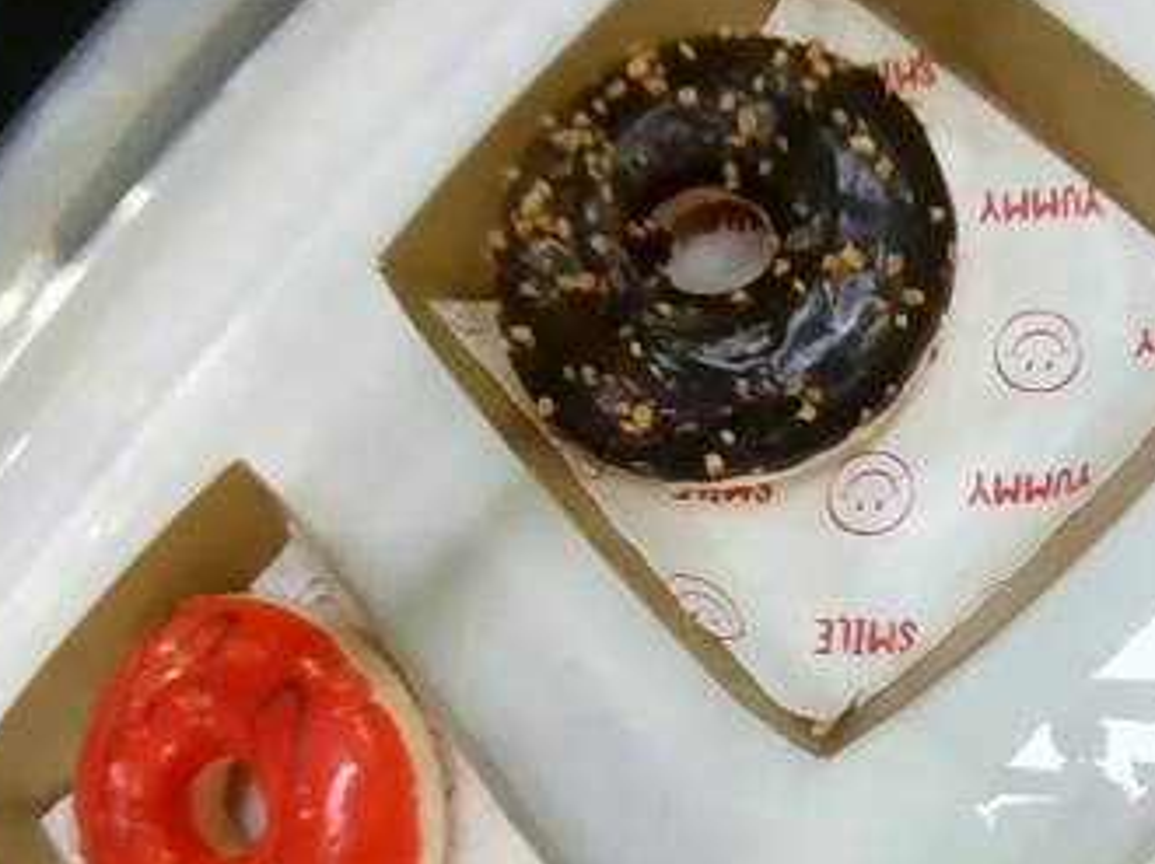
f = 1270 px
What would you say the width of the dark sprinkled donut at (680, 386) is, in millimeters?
About 88mm.
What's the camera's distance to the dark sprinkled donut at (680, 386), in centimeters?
Roughly 23.2cm from the viewpoint.
